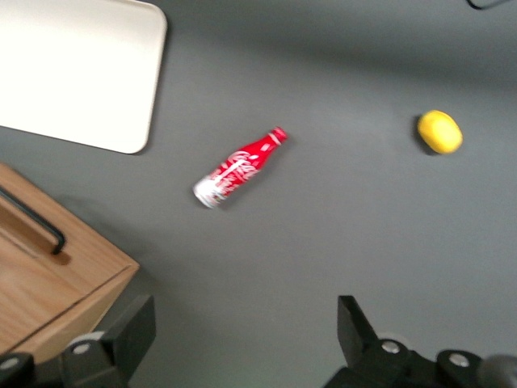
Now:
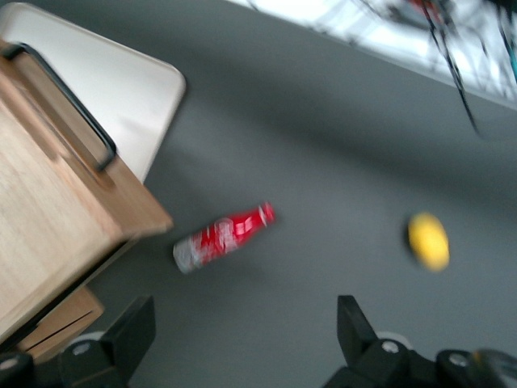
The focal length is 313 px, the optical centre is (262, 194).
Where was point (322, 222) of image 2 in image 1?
[333, 136]
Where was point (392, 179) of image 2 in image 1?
[395, 77]
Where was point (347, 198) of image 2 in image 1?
[354, 106]
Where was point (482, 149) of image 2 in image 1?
[483, 27]
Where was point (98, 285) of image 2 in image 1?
[129, 242]
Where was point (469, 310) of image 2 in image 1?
[488, 192]
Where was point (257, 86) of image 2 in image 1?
[241, 8]
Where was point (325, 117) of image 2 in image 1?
[318, 27]
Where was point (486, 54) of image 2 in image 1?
out of view
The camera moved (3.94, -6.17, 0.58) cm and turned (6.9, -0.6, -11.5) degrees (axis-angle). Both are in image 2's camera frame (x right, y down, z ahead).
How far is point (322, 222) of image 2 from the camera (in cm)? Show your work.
In image 1: (333, 136)
Lens distortion: small
Without the rotation = (333, 136) rotated by (-6.9, 0.6, 11.5) degrees = (342, 189)
Parallax in y = 189 - 222 = -33 px
Pixels from centre = 189 - 194 = -5 px
Depth = (focal length · move down - pixels from centre · move ahead) / parallax = (313 · (-6.17) - (-5) · 0.58) / (-33) = (-1931.21 - (-2.9)) / (-33) = -1928.31 / (-33) = 58.4 cm
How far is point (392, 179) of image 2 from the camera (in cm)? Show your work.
In image 1: (395, 77)
Lens distortion: small
Without the rotation = (395, 77) rotated by (-6.9, 0.6, 11.5) degrees = (411, 146)
Parallax in y = 146 - 179 = -33 px
Pixels from centre = 146 - 194 = -48 px
Depth = (focal length · move down - pixels from centre · move ahead) / parallax = (313 · (-6.17) - (-48) · 0.58) / (-33) = (-1931.21 - (-27.84)) / (-33) = -1903.37 / (-33) = 57.7 cm
